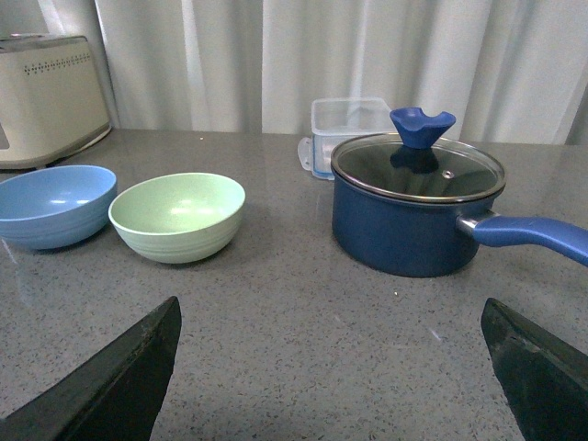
Is the gap between the fingertips and the dark navy pot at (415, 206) smaller than 470 mm? True or false? -> True
The green bowl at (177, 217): left or right of the hand? -> Left
I want to know how far the green bowl is from the camera. Use millimetres. -> 422 mm
